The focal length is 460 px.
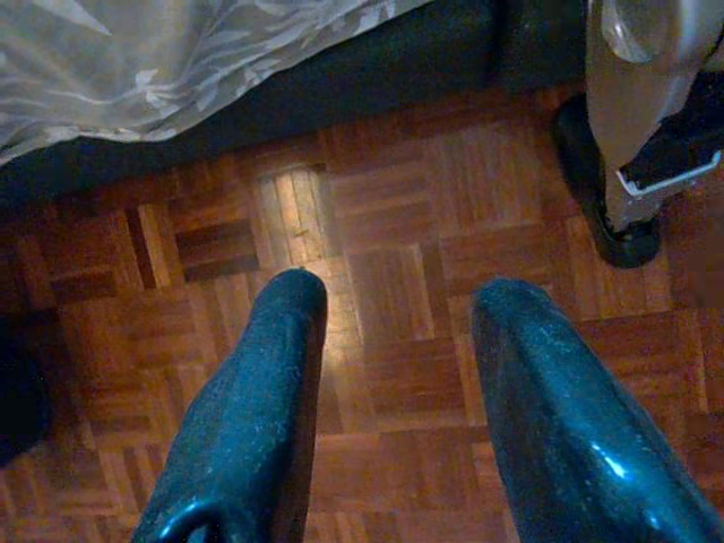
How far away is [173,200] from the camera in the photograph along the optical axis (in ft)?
2.269

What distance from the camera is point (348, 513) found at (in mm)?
709

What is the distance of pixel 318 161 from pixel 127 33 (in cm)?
38.8

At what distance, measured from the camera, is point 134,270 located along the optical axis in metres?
0.730

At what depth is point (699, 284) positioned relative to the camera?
0.557 m

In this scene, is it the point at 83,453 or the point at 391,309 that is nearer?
the point at 391,309

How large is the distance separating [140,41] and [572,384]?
0.933ft

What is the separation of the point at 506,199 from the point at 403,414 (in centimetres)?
33.2

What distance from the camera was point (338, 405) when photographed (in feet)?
2.245

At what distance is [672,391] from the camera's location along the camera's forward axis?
0.581 metres

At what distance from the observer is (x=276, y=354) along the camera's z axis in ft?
0.219

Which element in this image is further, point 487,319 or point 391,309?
point 391,309

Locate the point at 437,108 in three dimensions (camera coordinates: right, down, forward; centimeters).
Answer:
(9.6, -20.7, 58.2)

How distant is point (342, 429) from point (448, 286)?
0.880 feet

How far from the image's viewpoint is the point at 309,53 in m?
0.319

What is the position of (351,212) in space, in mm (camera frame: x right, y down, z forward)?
(-14, -81, 634)

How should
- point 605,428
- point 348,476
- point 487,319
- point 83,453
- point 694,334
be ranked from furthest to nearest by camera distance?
point 83,453 → point 348,476 → point 694,334 → point 487,319 → point 605,428

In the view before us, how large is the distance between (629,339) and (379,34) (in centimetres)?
49.0

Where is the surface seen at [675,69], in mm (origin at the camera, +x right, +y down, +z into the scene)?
(142, -91, 206)

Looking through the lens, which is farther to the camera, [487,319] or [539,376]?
[487,319]

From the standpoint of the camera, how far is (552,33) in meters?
0.320

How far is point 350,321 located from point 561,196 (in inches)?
12.86

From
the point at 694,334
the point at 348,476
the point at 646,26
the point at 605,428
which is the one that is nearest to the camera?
the point at 605,428
